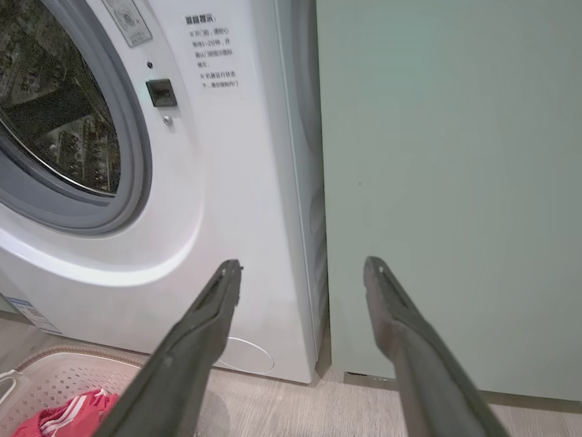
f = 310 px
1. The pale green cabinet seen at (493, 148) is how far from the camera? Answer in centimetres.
21.7 centimetres
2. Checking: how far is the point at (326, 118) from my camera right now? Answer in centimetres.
23.2 centimetres
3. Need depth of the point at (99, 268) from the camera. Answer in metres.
0.465 metres
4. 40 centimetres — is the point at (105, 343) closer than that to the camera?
no
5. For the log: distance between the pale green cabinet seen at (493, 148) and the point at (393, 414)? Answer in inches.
17.8 inches
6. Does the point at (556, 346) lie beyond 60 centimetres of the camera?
no
